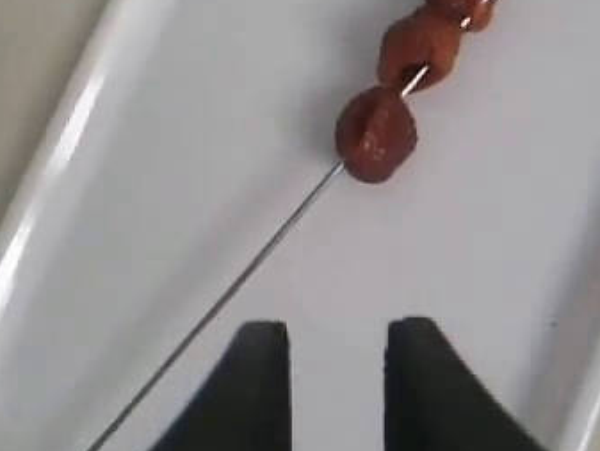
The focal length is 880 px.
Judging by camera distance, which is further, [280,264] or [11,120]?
[11,120]

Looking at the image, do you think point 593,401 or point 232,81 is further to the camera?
point 232,81

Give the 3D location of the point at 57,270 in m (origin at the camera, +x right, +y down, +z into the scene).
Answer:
(-0.079, 0.014, 0.293)

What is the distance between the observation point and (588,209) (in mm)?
237

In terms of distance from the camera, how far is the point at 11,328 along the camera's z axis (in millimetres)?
293

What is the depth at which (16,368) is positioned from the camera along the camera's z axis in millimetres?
292

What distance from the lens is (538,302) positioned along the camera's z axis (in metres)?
0.239

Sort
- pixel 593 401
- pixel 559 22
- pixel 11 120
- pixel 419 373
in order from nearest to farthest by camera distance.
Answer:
pixel 419 373
pixel 593 401
pixel 559 22
pixel 11 120

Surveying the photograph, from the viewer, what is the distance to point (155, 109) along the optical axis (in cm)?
28.9

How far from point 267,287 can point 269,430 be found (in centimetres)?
17.1

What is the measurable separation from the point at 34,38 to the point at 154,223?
0.282ft

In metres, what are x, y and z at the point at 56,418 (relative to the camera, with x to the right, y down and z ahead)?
(-0.076, 0.059, 0.285)

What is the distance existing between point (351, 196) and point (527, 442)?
17.6cm

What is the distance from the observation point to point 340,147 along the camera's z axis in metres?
0.248

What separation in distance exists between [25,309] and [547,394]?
0.544 feet

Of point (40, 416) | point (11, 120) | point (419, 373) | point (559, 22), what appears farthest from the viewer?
point (11, 120)

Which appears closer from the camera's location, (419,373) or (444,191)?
(419,373)

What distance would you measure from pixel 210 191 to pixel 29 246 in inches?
2.51

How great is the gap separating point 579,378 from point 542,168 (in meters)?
0.057

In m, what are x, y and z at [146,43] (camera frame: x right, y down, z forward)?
(-0.052, -0.061, 0.293)

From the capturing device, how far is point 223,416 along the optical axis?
0.302ft

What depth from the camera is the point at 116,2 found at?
292mm

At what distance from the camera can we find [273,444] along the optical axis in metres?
0.099
